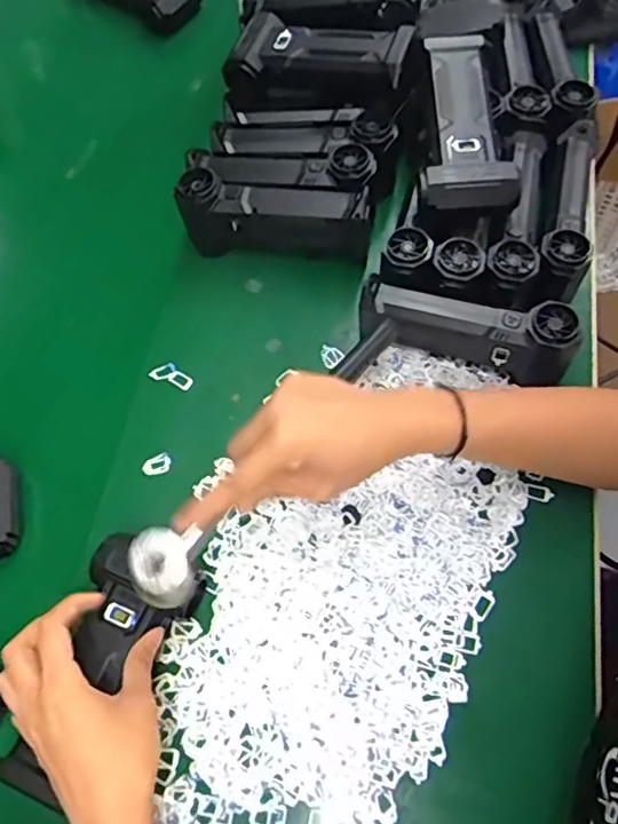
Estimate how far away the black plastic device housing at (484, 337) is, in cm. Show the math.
Edge pixels: (360, 317), (578, 348)
Real size ~ 16.5 cm
Size in the image = sqrt((578 - 360)**2 + (348 - 317)**2) = 220 px
Focal length ~ 640 px
Depth = focal length * real size / size in the image = 640 * 16.5 / 220 = 48.0 cm
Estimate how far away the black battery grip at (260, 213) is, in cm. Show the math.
Edge pixels: (176, 203), (369, 235)
Real size ~ 16.2 cm
Size in the image = sqrt((369 - 176)**2 + (235 - 203)**2) = 196 px
Depth = focal length * real size / size in the image = 640 * 16.2 / 196 = 52.9 cm
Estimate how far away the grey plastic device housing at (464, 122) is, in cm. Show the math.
Edge pixels: (471, 35), (470, 208)
Real size ~ 13.4 cm
Size in the image = sqrt((471 - 470)**2 + (208 - 35)**2) = 173 px
Depth = focal length * real size / size in the image = 640 * 13.4 / 173 = 49.6 cm
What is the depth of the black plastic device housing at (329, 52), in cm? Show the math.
Edge pixels: (231, 50), (406, 55)
Real size ~ 15.0 cm
Size in the image = sqrt((406 - 231)**2 + (55 - 50)**2) = 175 px
Depth = focal length * real size / size in the image = 640 * 15.0 / 175 = 54.9 cm
